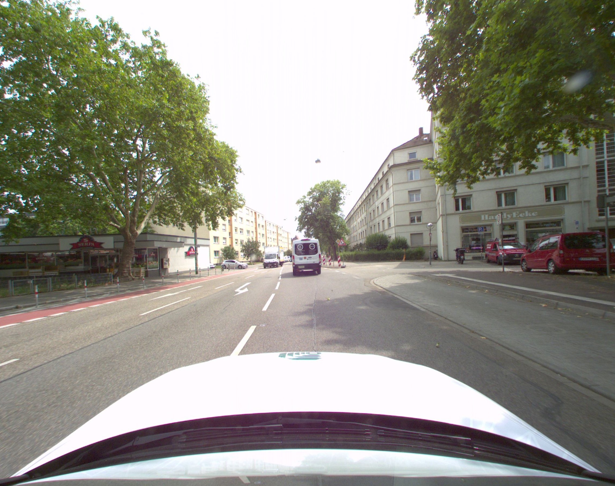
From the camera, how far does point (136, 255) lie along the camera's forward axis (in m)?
24.6

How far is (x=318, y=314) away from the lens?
6.47 metres

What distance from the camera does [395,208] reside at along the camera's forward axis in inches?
1526

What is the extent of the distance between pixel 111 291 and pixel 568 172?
1443 inches

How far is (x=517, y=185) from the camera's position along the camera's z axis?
1010 inches

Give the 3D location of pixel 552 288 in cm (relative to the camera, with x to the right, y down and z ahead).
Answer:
(736, 137, 817)

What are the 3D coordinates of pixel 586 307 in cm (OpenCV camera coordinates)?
(621, 143, 607)

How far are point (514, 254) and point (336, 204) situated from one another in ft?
129

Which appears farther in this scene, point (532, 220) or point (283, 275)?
point (532, 220)

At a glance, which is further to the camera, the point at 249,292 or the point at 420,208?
the point at 420,208

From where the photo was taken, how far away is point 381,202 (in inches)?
1836

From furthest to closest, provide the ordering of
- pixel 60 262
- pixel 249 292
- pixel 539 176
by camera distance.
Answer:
pixel 539 176
pixel 60 262
pixel 249 292

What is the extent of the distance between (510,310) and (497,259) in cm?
1843

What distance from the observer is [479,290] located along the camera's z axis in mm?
9286

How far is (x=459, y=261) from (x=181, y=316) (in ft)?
84.2

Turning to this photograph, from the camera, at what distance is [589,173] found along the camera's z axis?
936 inches

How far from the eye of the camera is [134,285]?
704 inches

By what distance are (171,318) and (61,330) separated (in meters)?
2.37

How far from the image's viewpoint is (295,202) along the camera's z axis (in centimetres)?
5427

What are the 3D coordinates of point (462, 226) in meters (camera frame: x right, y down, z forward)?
(15.53, -1.60, 27.29)

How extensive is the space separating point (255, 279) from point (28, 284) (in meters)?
16.2

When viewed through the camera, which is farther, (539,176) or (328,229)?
(328,229)

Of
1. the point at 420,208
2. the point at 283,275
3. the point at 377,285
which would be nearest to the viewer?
the point at 377,285
